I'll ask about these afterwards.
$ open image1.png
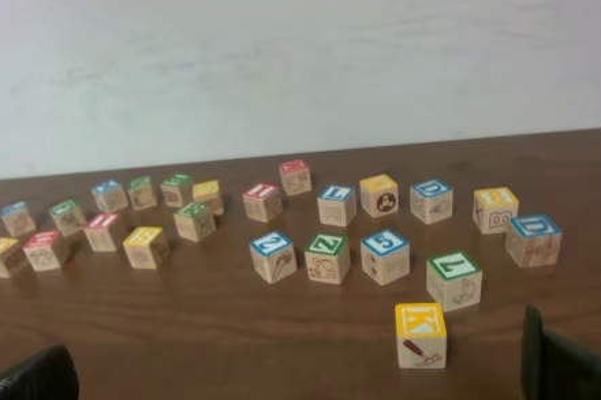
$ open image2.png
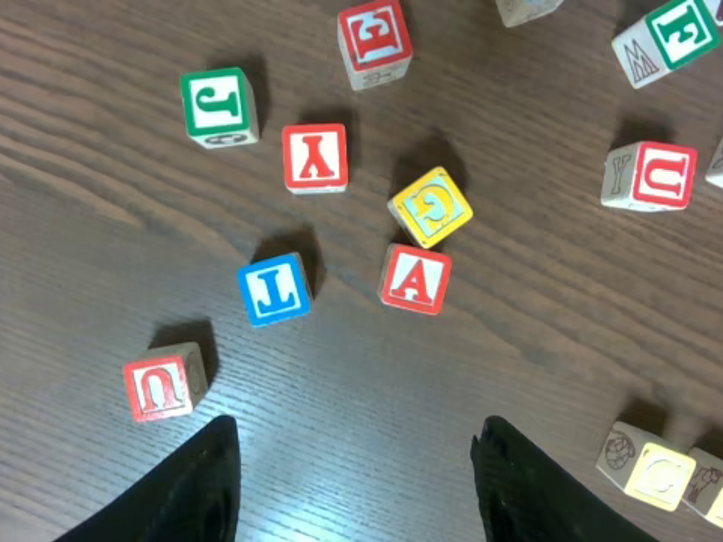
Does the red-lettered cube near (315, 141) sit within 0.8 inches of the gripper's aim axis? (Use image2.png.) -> No
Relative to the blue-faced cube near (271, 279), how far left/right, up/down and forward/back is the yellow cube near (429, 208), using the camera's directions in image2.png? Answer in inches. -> 3.0 to the right, then 1.4 up, then 0.0 back
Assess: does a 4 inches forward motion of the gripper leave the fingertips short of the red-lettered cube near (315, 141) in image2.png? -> Yes
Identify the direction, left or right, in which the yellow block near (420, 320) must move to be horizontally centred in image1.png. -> left
